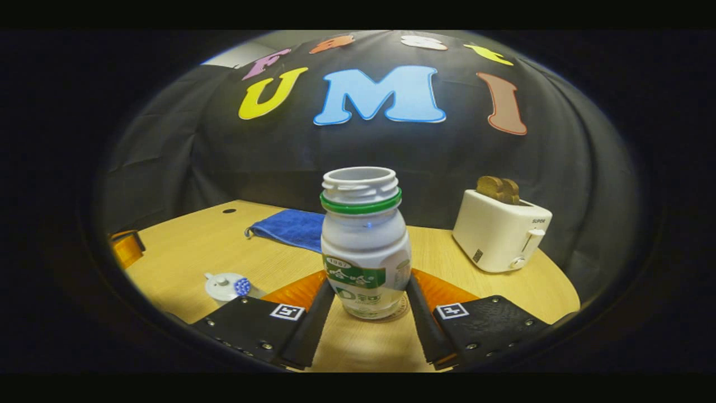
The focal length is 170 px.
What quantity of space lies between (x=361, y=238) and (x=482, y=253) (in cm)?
29.0

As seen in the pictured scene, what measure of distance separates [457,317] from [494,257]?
0.835 ft

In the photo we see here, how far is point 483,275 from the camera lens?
24.1cm

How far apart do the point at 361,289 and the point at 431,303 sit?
0.158ft

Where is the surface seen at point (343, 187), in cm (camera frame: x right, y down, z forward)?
(-0.7, -1.5, 8.1)

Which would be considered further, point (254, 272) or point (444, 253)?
point (444, 253)

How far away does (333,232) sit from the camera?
3.73 inches

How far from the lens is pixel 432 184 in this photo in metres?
0.399

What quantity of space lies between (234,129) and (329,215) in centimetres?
62.7

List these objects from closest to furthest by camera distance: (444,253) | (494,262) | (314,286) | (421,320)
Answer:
(421,320) < (314,286) < (494,262) < (444,253)

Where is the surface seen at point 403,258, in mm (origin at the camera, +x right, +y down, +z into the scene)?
(29, 32, 102)

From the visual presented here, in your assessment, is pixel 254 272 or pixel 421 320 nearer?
pixel 421 320

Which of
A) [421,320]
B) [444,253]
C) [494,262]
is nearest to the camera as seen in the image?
[421,320]

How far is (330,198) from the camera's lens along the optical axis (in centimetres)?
8.7

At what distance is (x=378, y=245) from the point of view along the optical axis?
0.091 m

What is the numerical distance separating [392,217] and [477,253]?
0.946ft

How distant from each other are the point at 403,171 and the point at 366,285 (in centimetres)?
36.6

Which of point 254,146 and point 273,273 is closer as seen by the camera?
point 273,273

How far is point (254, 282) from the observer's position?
0.216m

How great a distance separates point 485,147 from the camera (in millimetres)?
303

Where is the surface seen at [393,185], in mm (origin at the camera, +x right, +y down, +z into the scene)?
(18, -18, 87)

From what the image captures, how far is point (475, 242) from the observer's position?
0.906ft

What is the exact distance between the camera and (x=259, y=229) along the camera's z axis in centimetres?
35.4
